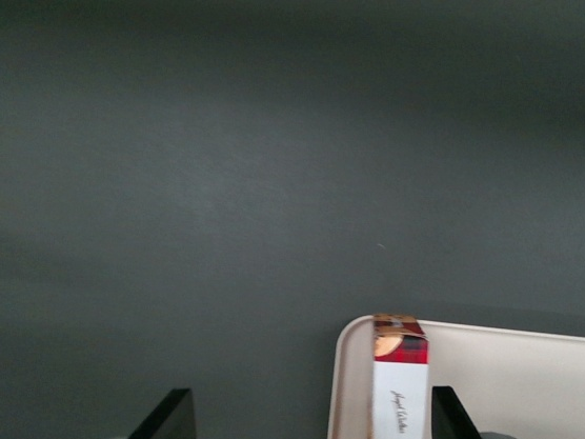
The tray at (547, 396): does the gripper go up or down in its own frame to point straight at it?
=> Down
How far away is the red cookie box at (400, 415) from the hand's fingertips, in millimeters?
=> ~152 millimeters
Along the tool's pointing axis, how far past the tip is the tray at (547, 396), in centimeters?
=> ~19.0 centimeters
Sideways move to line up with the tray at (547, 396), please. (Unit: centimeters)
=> Right 20.3 centimeters
